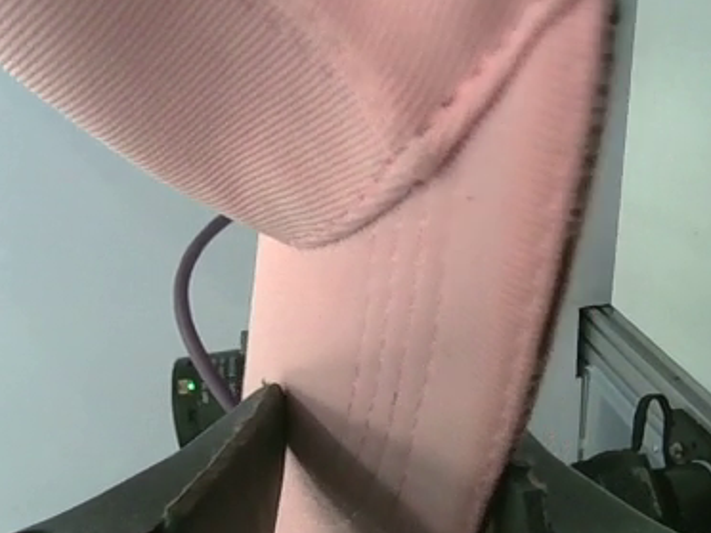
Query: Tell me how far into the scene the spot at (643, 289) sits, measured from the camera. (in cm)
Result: around 77.1 centimetres
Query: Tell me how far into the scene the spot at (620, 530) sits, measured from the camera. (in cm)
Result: around 7.4 centimetres
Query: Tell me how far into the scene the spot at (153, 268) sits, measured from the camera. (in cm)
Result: around 82.8 centimetres
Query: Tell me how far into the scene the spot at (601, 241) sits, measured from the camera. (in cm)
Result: around 86.9 centimetres
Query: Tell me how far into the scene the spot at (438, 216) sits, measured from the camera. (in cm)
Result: around 10.7 centimetres
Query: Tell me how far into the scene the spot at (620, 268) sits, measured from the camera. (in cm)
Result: around 82.0 centimetres
